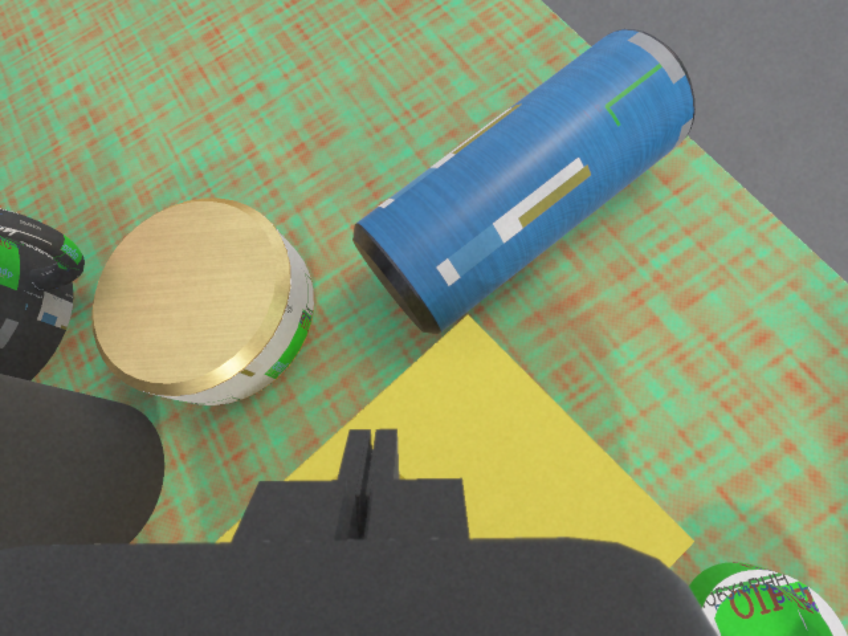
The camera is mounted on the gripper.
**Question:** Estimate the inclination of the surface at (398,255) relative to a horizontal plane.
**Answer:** 10 deg

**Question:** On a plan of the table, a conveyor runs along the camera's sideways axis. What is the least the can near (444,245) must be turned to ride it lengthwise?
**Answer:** 38 deg

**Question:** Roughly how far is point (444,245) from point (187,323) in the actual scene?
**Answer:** 4 inches

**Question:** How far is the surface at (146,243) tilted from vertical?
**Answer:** 90 deg

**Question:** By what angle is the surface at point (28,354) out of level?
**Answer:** 88 deg

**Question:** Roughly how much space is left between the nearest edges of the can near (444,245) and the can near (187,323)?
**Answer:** 1 inch

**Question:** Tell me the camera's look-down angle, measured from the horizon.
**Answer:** 70 deg

